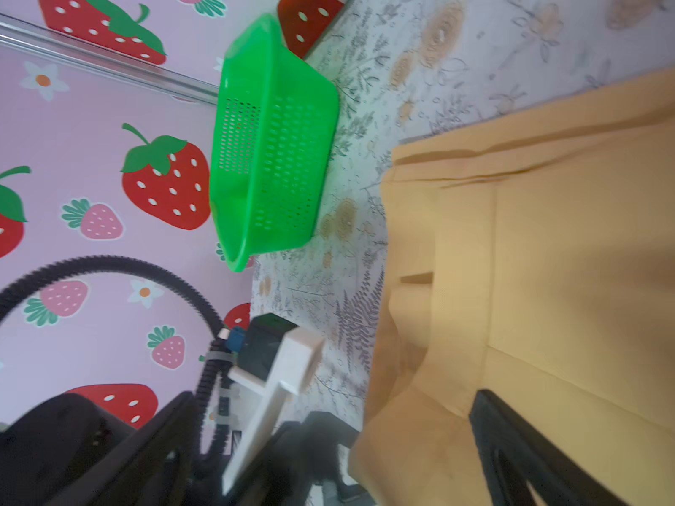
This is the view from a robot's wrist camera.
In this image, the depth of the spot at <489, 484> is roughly 0.09m.
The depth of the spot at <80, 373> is 0.55m.
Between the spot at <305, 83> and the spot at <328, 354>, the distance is 0.28m.
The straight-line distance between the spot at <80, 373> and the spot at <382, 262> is 0.65m.
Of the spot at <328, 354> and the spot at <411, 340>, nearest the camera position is the spot at <411, 340>.
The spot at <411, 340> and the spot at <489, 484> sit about 0.12m from each other.
